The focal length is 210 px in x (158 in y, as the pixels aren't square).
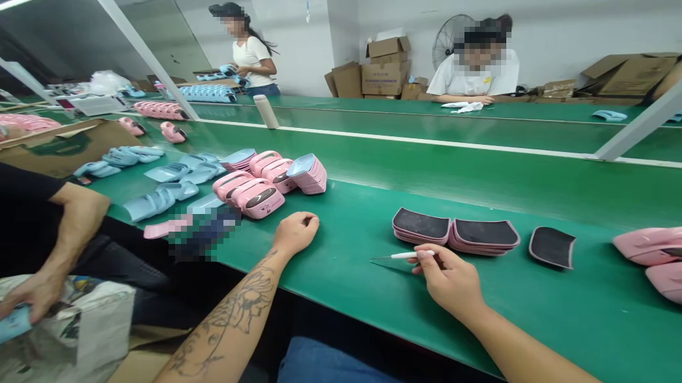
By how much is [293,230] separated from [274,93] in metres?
2.044

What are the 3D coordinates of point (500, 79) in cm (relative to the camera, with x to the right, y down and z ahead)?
(85.9, -80.0, 104.3)

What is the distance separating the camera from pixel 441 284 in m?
0.296

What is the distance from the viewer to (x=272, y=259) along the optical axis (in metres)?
0.401

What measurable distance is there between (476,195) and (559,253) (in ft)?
0.766

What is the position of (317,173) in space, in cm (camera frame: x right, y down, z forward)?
(-6.3, -6.4, 55.8)

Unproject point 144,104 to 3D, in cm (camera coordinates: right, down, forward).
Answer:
(-131.1, -77.5, 138.6)

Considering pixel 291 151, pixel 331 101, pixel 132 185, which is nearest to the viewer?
pixel 132 185

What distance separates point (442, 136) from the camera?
4.519 ft

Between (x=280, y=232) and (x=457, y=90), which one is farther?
(x=457, y=90)

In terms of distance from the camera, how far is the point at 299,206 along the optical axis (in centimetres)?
57.0

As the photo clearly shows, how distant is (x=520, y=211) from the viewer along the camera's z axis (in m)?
0.496

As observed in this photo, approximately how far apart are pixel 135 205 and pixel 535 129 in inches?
70.96

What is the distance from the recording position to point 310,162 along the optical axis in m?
0.552

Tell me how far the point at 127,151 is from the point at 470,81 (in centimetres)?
170.9

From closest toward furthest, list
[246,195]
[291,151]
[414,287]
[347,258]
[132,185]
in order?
[414,287] < [347,258] < [246,195] < [132,185] < [291,151]

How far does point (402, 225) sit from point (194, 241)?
19.26 inches

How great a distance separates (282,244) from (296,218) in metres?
0.076

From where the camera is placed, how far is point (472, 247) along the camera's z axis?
0.385m

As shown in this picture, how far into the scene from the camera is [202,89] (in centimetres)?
165.9

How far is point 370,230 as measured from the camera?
48.1 centimetres

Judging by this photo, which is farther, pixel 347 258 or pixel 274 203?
pixel 274 203

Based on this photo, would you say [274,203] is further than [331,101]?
No
